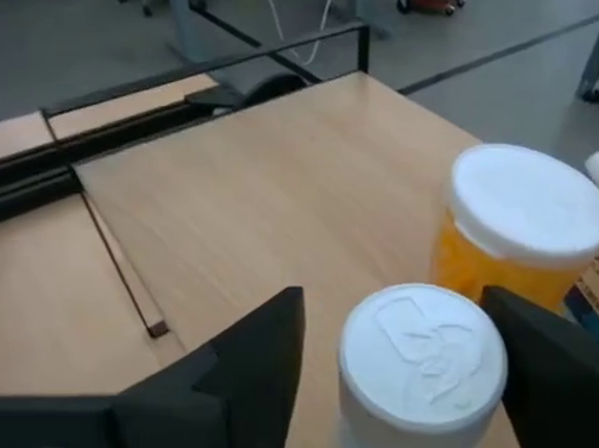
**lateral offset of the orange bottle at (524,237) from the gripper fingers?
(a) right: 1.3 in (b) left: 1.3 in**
a

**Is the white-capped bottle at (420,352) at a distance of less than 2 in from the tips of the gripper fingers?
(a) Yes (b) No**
a

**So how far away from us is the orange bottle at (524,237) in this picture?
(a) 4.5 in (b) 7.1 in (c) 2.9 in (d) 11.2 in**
a

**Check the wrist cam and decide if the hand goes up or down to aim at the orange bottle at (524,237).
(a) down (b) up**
b

